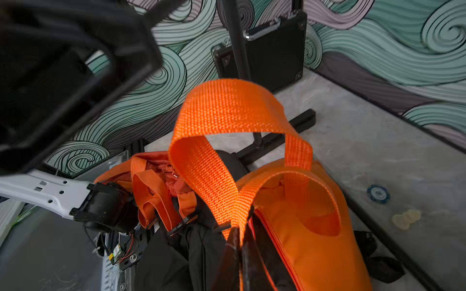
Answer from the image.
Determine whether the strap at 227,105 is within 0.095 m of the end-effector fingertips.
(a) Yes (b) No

(a)

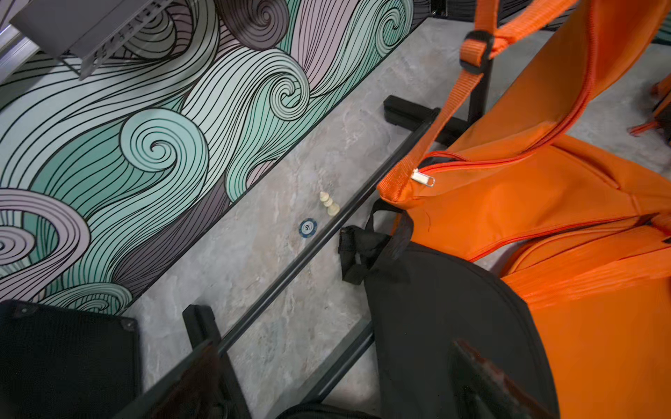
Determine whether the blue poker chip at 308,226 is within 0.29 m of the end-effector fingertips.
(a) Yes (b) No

(b)

